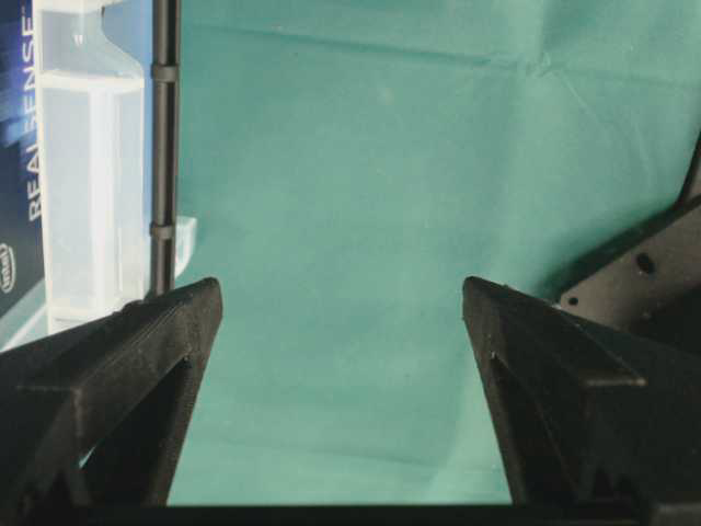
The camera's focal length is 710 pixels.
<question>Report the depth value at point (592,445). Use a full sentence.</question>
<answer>The distance from the camera to point (592,445) is 0.092 m.</answer>
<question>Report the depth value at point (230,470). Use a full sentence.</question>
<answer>The distance from the camera to point (230,470) is 0.443 m.</answer>
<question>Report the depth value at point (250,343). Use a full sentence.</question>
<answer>The distance from the camera to point (250,343) is 0.407 m.</answer>
